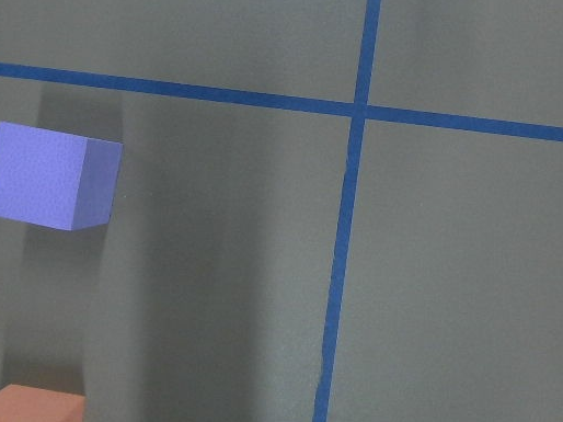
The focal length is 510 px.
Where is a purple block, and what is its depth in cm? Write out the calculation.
Pixel: (54, 179)
Opposite edges: (44, 225), (60, 133)
Size in the image = sqrt((60 - 44)^2 + (225 - 133)^2) = 93 px
Physical size ≈ 5.9 cm
Distance from the camera = focal length * physical size / size in the image = 510 * 5.9 / 93 = 32.4 cm
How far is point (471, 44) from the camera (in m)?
0.366
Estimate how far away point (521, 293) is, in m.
0.365
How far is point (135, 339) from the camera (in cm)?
38.1
